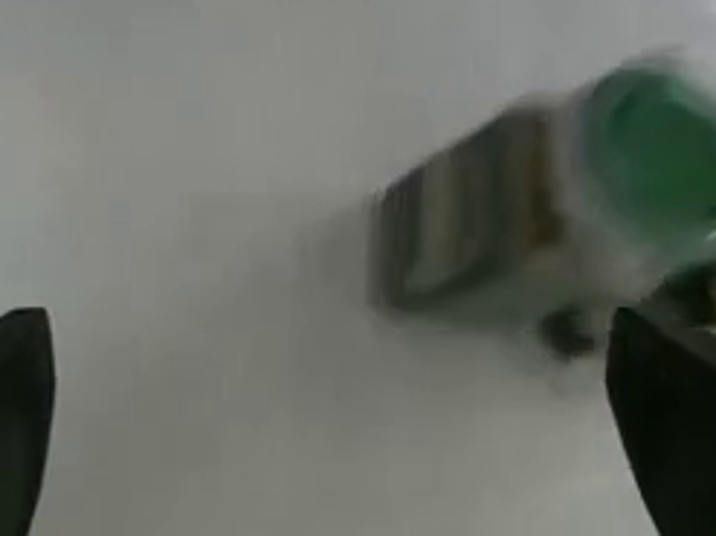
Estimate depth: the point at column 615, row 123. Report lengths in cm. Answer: 20.1 cm or so.
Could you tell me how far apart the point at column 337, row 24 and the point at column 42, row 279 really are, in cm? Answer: They're about 12.4 cm apart.
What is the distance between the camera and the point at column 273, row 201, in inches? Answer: 10.9 in, roughly.
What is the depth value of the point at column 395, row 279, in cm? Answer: Looks like 27.9 cm.
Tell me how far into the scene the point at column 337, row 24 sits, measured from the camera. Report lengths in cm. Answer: I'd estimate 30.0 cm.
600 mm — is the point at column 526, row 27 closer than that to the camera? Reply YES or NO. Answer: YES
